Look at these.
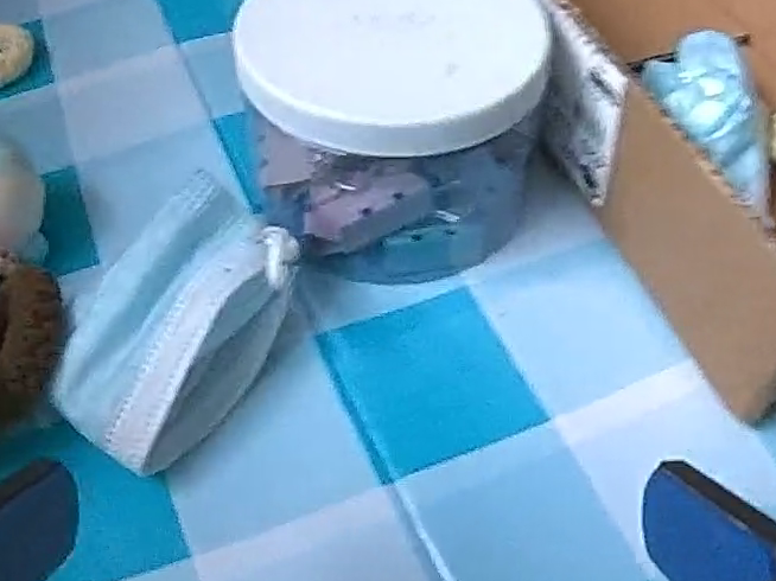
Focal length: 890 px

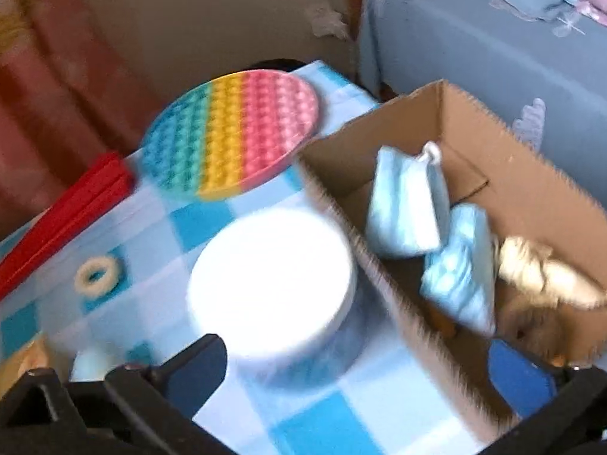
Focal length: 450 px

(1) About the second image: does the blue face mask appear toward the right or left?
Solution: right
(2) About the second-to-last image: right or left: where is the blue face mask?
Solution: left
